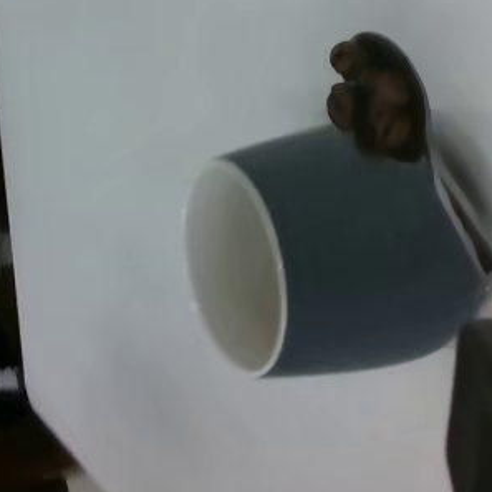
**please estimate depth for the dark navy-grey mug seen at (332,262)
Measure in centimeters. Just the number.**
32.5

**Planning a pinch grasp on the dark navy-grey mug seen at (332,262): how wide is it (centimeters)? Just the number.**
9.9

